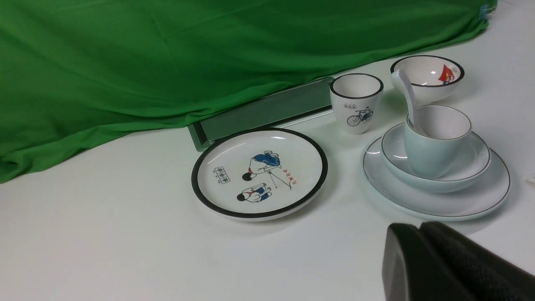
Q: Suppose the cup gets flicked horizontally so it crosses the whole picture before leaving. Does it go left or right?
A: Left
Q: If the picture stays fixed, which way must the frame move to put the cup in the centre, left or right?
A: Right
